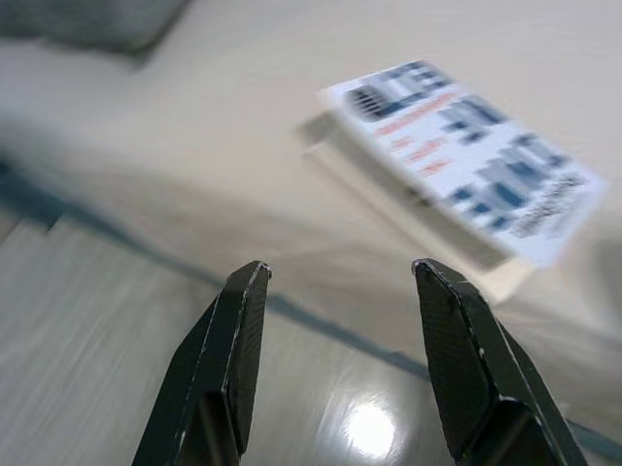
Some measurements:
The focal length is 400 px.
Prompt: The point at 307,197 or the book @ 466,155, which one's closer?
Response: The book @ 466,155, it seems.

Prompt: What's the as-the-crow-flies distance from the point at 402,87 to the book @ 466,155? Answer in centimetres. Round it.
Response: Approximately 8 centimetres.

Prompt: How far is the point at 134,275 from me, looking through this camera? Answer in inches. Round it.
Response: Maybe 32 inches.

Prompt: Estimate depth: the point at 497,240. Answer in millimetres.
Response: Maybe 271 millimetres.

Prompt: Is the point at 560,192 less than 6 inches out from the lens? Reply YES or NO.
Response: NO.

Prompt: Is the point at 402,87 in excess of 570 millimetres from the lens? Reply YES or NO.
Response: NO.

